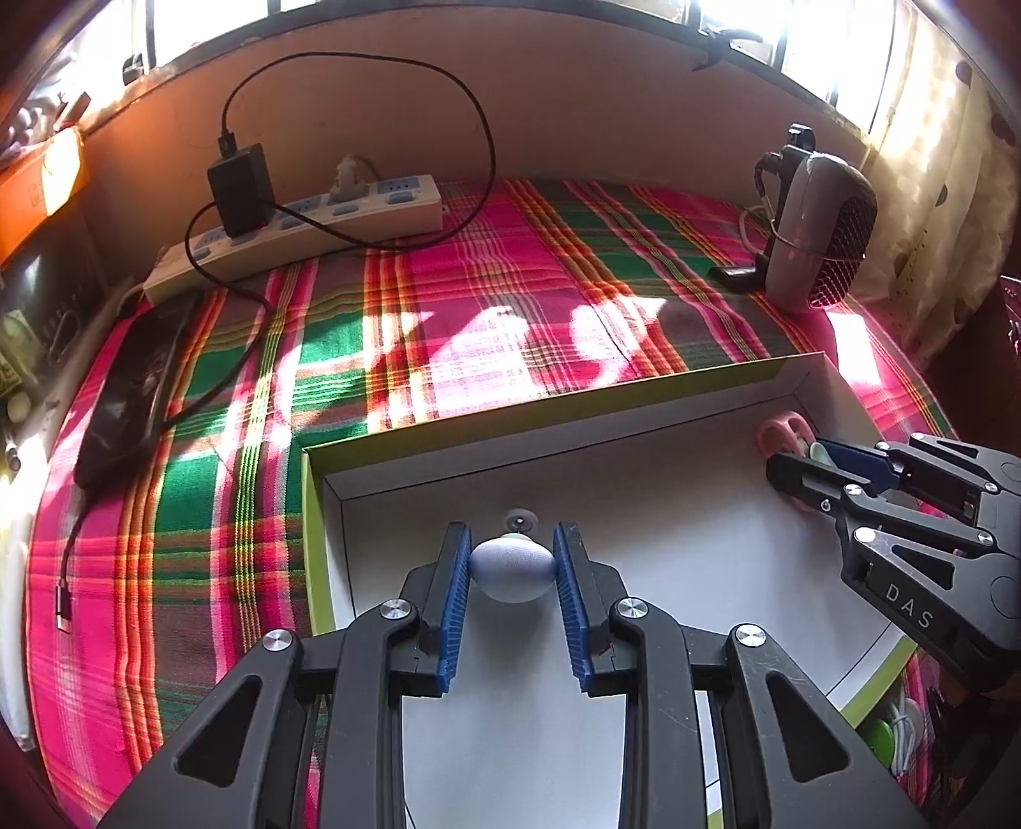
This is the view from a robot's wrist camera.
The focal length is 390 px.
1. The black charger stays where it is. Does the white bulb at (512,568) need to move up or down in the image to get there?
up
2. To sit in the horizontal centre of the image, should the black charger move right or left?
right
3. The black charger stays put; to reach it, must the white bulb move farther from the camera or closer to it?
farther
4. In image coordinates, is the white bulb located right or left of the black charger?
right
